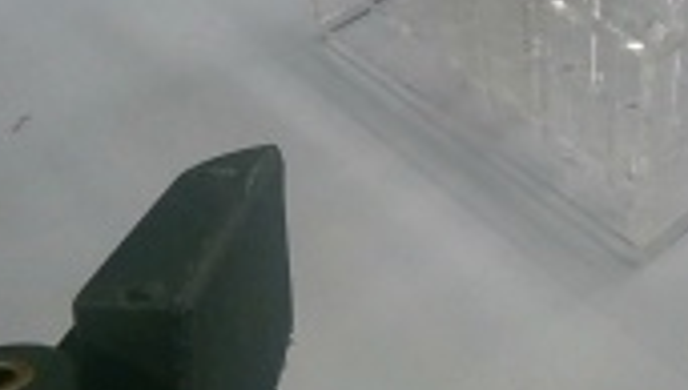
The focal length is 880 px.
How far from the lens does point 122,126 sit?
0.307 metres

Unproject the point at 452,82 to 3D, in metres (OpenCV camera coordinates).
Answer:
(0.035, -0.035, 0.272)

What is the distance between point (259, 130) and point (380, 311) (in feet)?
0.288

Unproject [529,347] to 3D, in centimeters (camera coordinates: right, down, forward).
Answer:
(4.7, 3.8, 21.5)

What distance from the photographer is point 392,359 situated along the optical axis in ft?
0.724

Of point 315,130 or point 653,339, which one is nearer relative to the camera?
point 653,339

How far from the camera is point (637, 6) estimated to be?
0.616ft

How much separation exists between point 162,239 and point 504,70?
0.172m

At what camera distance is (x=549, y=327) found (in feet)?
0.713

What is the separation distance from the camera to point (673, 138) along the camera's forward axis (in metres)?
0.207

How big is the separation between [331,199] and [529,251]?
0.205 ft

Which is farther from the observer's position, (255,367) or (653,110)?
(653,110)

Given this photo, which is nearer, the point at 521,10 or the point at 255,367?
the point at 255,367

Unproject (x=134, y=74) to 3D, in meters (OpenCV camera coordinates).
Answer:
(-0.073, -0.043, 0.327)

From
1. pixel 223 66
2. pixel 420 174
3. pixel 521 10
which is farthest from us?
pixel 223 66

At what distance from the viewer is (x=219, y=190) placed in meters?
0.094

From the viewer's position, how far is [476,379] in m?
0.211

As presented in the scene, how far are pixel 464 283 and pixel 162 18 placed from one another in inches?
7.06

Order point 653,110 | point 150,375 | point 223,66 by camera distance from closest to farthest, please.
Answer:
1. point 150,375
2. point 653,110
3. point 223,66

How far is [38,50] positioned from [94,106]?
0.049 m

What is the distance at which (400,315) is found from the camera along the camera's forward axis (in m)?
0.230

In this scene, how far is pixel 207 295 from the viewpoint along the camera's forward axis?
0.078 metres

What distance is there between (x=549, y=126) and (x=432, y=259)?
49 millimetres
